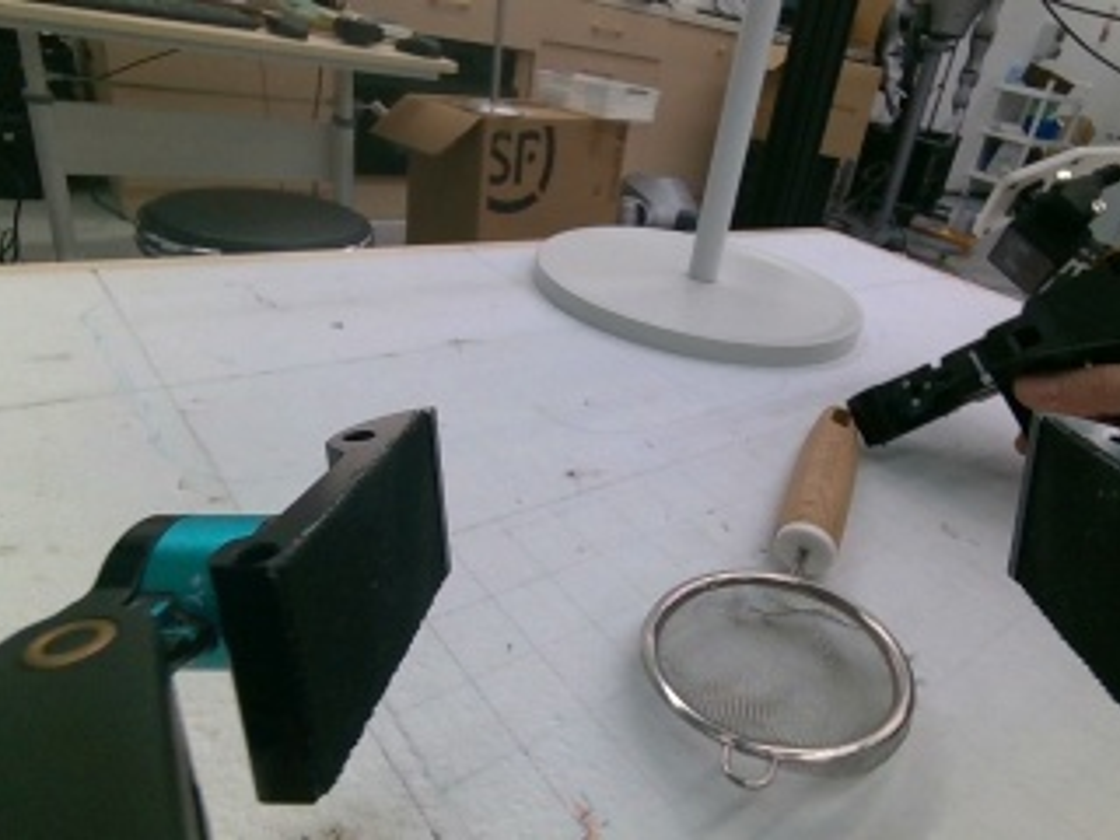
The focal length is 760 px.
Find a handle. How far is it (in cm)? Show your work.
Position in the image: (820, 491)
Edges: (792, 483), (850, 499)
Span in pixels = sqrt((850 - 792)^2 + (499 - 483)^2) = 60 px
Physical span: about 2.2 cm
Depth = focal length * physical span / span in pixels = 760 * 2.2 / 60 = 27.9 cm
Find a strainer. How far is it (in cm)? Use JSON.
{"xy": [778, 670], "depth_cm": 21.3}
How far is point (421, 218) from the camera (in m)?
1.923
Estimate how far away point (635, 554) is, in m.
0.248
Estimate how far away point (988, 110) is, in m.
4.665
